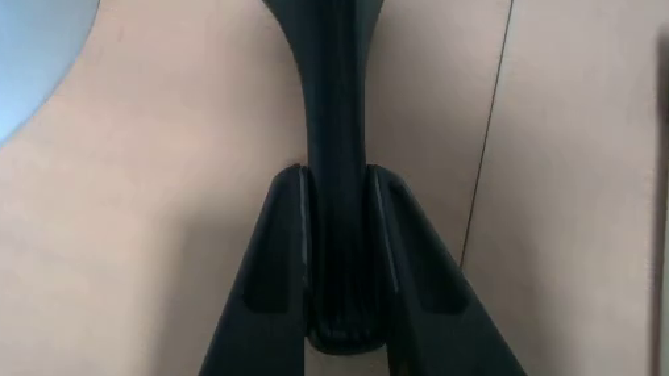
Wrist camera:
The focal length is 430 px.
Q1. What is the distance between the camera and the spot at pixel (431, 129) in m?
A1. The range from the camera to the spot at pixel (431, 129) is 0.138 metres.

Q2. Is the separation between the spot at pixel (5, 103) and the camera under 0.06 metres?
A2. no

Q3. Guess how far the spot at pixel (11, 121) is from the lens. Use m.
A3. The depth of the spot at pixel (11, 121) is 0.135 metres.

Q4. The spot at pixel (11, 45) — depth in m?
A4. The z-distance from the camera to the spot at pixel (11, 45) is 0.128 metres.

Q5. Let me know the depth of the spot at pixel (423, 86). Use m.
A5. The camera sees the spot at pixel (423, 86) at a depth of 0.143 metres.

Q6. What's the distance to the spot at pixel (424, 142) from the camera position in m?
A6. The camera is separated from the spot at pixel (424, 142) by 0.136 metres.

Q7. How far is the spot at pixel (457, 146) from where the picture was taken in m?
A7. The distance between the lens and the spot at pixel (457, 146) is 0.139 metres.

